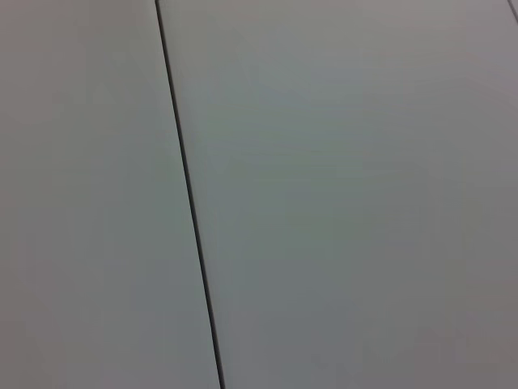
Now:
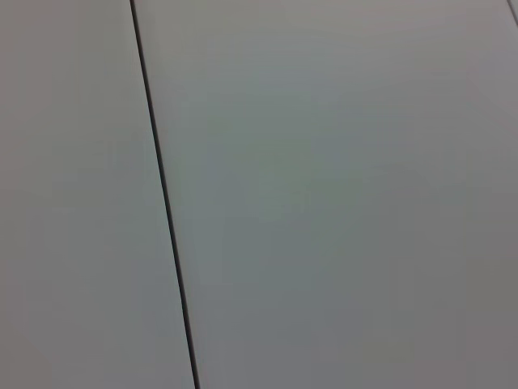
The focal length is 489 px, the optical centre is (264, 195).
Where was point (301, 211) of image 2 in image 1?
[328, 243]
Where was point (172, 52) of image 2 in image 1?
[203, 91]
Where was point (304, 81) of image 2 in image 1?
[329, 116]
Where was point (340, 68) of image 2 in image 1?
[363, 104]
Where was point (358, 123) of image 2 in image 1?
[382, 157]
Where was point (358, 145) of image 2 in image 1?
[383, 178]
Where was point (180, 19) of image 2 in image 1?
[210, 59]
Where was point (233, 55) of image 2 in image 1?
[260, 93]
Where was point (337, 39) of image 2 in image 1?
[359, 76]
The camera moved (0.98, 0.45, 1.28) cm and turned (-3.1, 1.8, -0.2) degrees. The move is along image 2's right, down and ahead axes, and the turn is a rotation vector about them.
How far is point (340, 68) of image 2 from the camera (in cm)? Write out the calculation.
In image 1: (363, 104)
Lens distortion: small
Corrected for the turn = (363, 104) rotated by (3.1, -1.8, 0.2) degrees = (349, 77)
Shift in x = 349 - 340 = 9 px, too small to triangulate
Estimated depth ~ 43.8 cm
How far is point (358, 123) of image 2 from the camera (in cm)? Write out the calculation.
In image 1: (382, 157)
Lens distortion: small
Corrected for the turn = (382, 157) rotated by (3.1, -1.8, 0.2) degrees = (367, 131)
Shift in x = 367 - 358 = 9 px, too small to triangulate
Estimated depth ~ 42.2 cm
